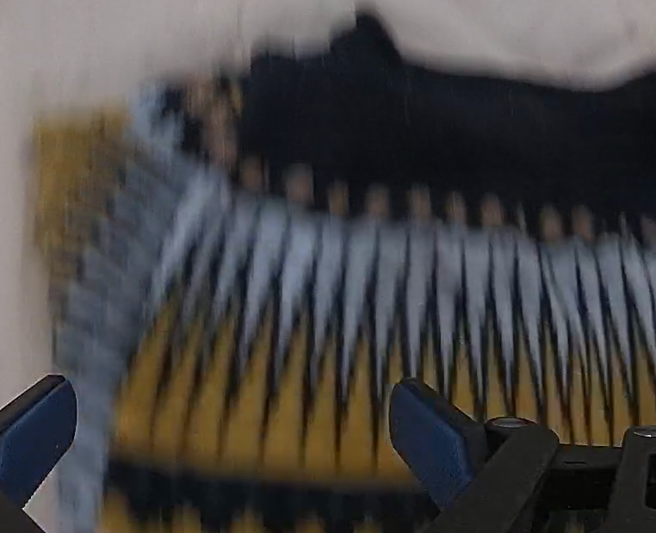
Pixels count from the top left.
how far away is point (349, 116) from the camera in this shot
a: 3.0 inches b: 8.6 inches c: 1.8 inches d: 5.1 inches
-> b
What's the distance from my viewpoint to point (101, 205)?
a: 32.7 inches b: 15.3 inches c: 7.2 inches d: 3.4 inches
-> c
How far does the camera sit from point (312, 191)?
a: 15.4 inches b: 7.9 inches
-> b
At what distance from the camera does point (349, 436) appear?
a: 2.0 inches b: 6.7 inches c: 3.6 inches
-> b
Determine the distance from point (522, 127) to point (429, 141).
a: 1.7 inches b: 1.0 inches c: 2.9 inches
-> a
Tell me if point (647, 189) is beyond 5.8 inches from the camera.
a: No b: Yes
-> b
Compute the norm of the vector from point (312, 191) to point (349, 116).
a: 0.9 inches b: 1.4 inches
-> b
What's the distance from my viewpoint to point (522, 127)?
a: 9.3 inches b: 20.0 inches
-> a
